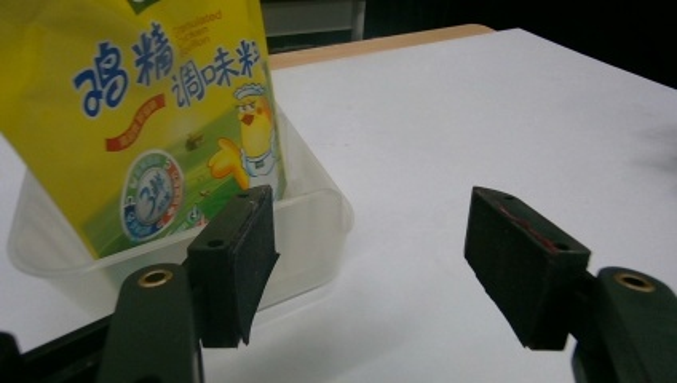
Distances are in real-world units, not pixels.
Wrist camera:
| the spot at pixel 74,58 to the spot at pixel 128,224 straight line | 6.7 centimetres. |
| the spot at pixel 344,161 depth estimate | 31.5 centimetres. |
| closer to camera (the spot at pixel 74,58 vs the spot at pixel 128,224) | The spot at pixel 74,58. |
| farther from viewpoint the spot at pixel 37,366 vs the spot at pixel 428,364 | The spot at pixel 428,364. |
| farthest of the spot at pixel 21,98 and the spot at pixel 324,88 | The spot at pixel 324,88. |
